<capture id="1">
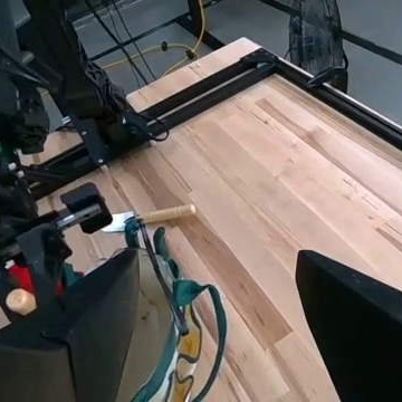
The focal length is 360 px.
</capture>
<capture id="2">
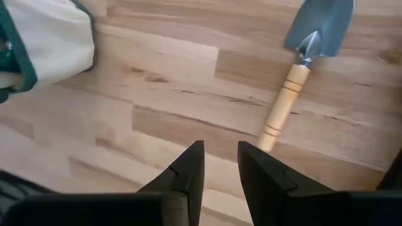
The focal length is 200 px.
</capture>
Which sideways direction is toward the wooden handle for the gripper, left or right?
right

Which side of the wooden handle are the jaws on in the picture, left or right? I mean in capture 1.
right

